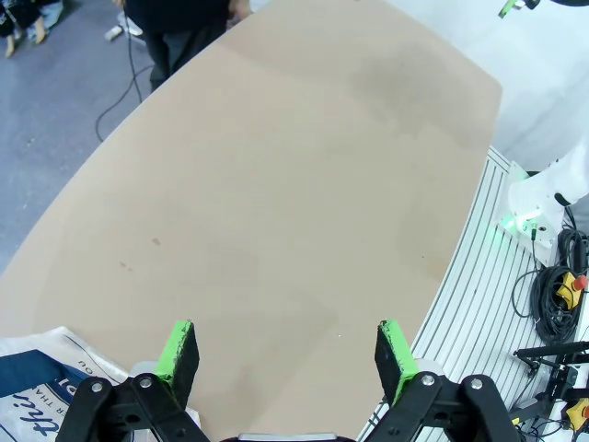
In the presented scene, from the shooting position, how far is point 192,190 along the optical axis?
19.72 inches

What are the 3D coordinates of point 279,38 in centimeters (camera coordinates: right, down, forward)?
(-4.7, -42.8, 62.0)

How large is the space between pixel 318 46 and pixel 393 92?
189 mm

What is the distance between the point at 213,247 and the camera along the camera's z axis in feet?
1.591

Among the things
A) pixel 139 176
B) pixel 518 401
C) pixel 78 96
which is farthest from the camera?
pixel 78 96

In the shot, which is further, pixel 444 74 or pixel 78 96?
pixel 78 96

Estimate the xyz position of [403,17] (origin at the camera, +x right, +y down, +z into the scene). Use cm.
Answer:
(28.3, -61.4, 74.8)

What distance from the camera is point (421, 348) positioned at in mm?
636

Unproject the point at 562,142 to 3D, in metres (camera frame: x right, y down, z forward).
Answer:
(1.169, -0.431, 1.114)

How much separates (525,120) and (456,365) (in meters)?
1.151

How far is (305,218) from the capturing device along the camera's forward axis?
52.6 centimetres

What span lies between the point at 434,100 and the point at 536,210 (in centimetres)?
41.0

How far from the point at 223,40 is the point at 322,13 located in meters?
0.266

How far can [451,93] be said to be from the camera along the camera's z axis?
0.692 m

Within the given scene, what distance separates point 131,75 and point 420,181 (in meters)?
1.828

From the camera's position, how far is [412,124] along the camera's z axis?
63.0 cm

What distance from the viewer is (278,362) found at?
45.9 centimetres

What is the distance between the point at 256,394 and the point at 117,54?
214.9 cm

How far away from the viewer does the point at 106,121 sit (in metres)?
1.521

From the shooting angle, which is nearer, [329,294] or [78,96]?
[329,294]

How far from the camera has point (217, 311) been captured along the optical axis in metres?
0.461

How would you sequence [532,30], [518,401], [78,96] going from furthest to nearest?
[78,96]
[532,30]
[518,401]

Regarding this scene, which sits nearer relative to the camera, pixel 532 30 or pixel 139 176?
pixel 139 176
